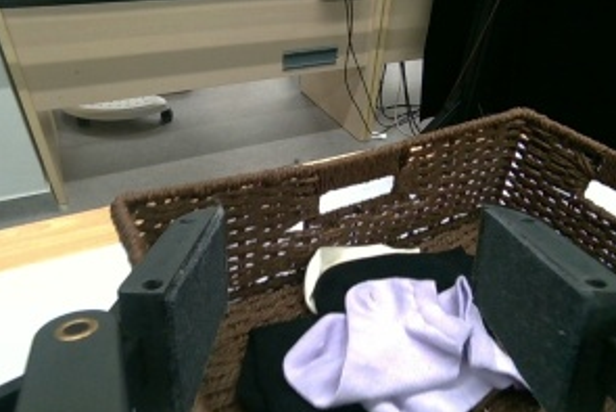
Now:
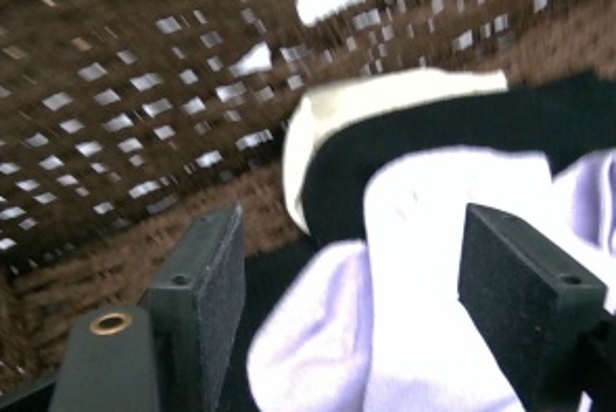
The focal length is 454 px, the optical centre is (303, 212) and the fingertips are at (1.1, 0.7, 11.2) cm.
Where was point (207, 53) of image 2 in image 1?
[278, 221]
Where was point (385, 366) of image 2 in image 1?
[352, 358]
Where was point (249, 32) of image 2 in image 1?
[297, 215]
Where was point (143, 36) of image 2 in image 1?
[254, 209]
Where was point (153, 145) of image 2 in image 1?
[243, 261]
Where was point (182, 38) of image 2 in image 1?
[269, 213]
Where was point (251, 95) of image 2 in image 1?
[292, 242]
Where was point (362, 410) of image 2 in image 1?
[339, 380]
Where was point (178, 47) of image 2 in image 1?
[267, 216]
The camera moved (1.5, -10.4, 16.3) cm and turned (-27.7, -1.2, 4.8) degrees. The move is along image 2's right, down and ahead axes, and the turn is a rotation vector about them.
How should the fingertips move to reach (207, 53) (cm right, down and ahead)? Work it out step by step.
Match in image 1: (278, 221)
Lens distortion: small
Corrected for the turn = (278, 221) rotated by (27.7, 1.2, -4.8) degrees = (276, -13)
Disparity in x = 276 − 207 = 69 px
Pixels from centre = 276 − 303 = -27 px
Depth = (focal length × move right − pixels from centre × move ahead) ÷ disparity = (454 × 1.5 − (-27) × 16.3) ÷ 69 = (681 − (-440.1)) ÷ 69 = 1121.1 ÷ 69 = 16.2 cm
Right of the camera = (x − centre x) × depth ÷ focal length = (207 − 303) × 16.2 ÷ 454 = -3.4 cm
Down from the camera = (y − centre y) × depth ÷ focal length = (53 − 212) × 16.2 ÷ 454 = -5.7 cm
From the fingertips = (right, down, depth) − fingertips = (-3.4, -5.7, 16.2) − (1.1, 0.7, 11.2) = (-4.5, -6.4, 5.0) cm
Is that point where the fingertips would close? no
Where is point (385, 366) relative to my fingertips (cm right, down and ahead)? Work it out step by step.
Match in image 1: (352, 358)
Lens distortion: small
Corrected for the turn = (352, 358) rotated by (27.7, 1.2, -4.8) degrees = (363, 128)
Disparity in y = 128 − 366 = -238 px
Pixels from centre = 128 − 212 = -84 px
Depth = (focal length × move down − pixels from centre × move ahead) ÷ disparity = (454 × (-10.4) − (-84) × 16.3) ÷ (-238) = (-4721.6 − (-1369.2)) ÷ (-238) = -3352.4 ÷ (-238) = 14.1 cm
Right of the camera = (x − centre x) × depth ÷ focal length = (385 − 303) × 14.1 ÷ 454 = 2.5 cm
Down from the camera = (y − centre y) × depth ÷ focal length = (366 − 212) × 14.1 ÷ 454 = 4.8 cm
From the fingertips = (right, down, depth) − fingertips = (2.5, 4.8, 14.1) − (1.1, 0.7, 11.2) = (1.4, 4.1, 2.9) cm
Is that point where the fingertips would close? no
